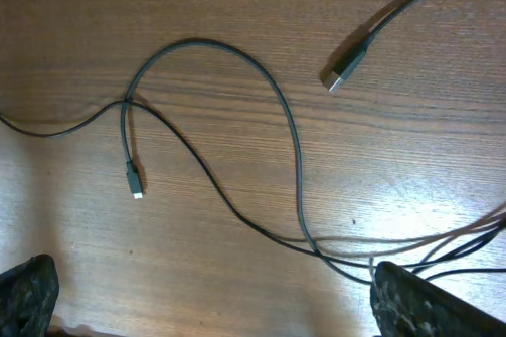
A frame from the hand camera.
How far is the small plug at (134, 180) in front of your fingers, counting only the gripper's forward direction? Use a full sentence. The gripper's remaining advance to be level with the small plug at (134, 180) is 21.3 centimeters.
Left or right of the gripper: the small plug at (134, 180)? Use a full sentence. Relative to my fingers, the small plug at (134, 180) is on my left.
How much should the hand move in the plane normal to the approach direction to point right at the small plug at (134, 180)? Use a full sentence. The sideways and vertical offset from the gripper's axis to the small plug at (134, 180) is 8.4 centimeters left and 8.6 centimeters down.
